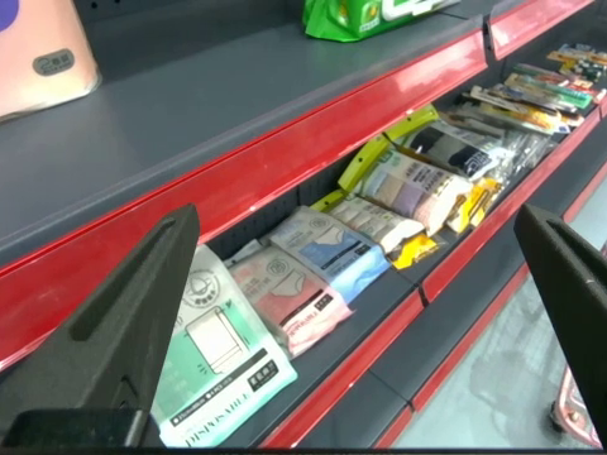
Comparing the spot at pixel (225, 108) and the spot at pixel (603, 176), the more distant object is the spot at pixel (603, 176).
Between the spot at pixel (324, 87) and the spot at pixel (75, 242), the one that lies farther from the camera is the spot at pixel (324, 87).
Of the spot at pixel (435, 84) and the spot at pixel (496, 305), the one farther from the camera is the spot at pixel (496, 305).
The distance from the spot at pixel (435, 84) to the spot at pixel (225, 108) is 0.201m.
